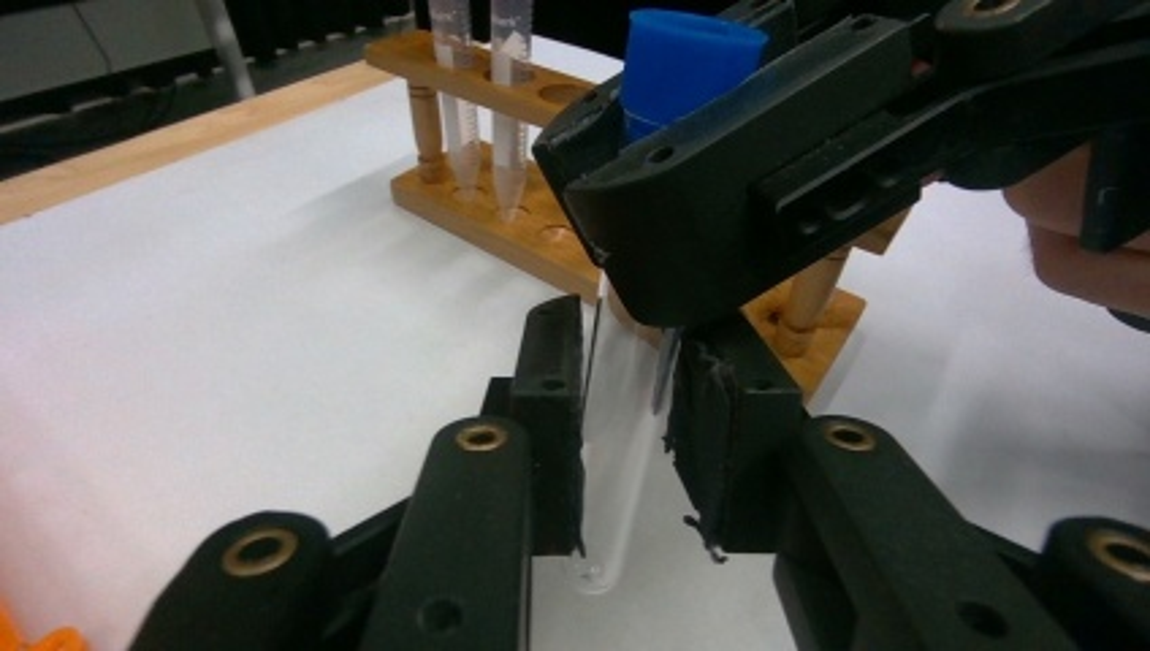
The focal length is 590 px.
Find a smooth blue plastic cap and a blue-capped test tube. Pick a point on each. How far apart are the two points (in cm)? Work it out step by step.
Smooth blue plastic cap: at (692, 52), depth: about 7.0 cm
Blue-capped test tube: at (457, 47), depth: about 25.1 cm
Gap across the image: about 10.8 cm
Depth gap = 25.1 - 7.0 = 18.1 cm
Total distance = sqrt(gap across the image^2 + depth gap^2) = sqrt(10.8^2 + 18.1^2) = 21.1 cm
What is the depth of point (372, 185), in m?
0.343
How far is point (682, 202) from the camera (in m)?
0.067
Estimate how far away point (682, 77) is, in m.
0.071
